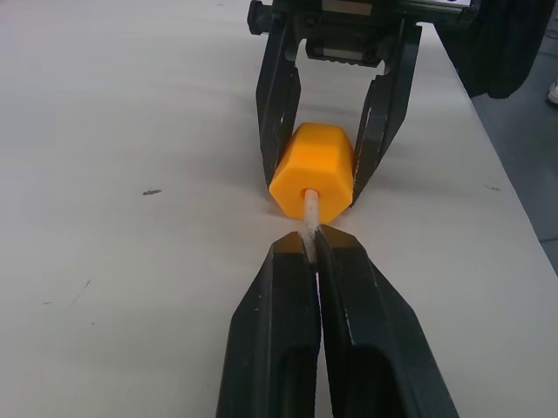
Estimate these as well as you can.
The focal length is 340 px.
> Distance from the yellow block located at <314, 170> to the spot at pixel <155, 256>? Round it.
Best guess: 3in.
> what depth is the yellow block located at <314, 170> at
Round it.
Estimated at 5in.
> nearer the camera? the spot at pixel <336, 260> or the spot at pixel <482, 182>
The spot at pixel <336, 260>, it seems.
> How far off is the spot at pixel <239, 228> from whoever took this picture? Round it.
Roughly 5in from the viewpoint.
> Please tell me the depth of the spot at pixel <330, 372> as seen from the camera. Round it.
It's 3in away.
> camera to the spot at pixel <179, 395> distance pls
Round it.
The spot at pixel <179, 395> sits about 4in away.
> How far back from the lens is the spot at pixel <255, 286>? Round it.
Somewhere near 3in.
> Determine whether the spot at pixel <155, 256> is located at a distance greater than 2in from the camera.
Yes.
